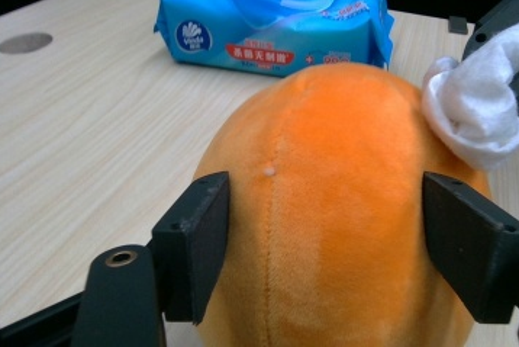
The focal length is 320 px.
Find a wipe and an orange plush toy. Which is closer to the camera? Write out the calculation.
Wipe: pixel (270, 37), depth ≈ 26.0 cm
Orange plush toy: pixel (325, 147), depth ≈ 8.5 cm
Comparison: 8.5 < 26.0
Answer: orange plush toy
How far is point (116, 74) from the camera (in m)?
0.294
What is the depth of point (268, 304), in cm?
7.9
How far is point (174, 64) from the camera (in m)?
0.308
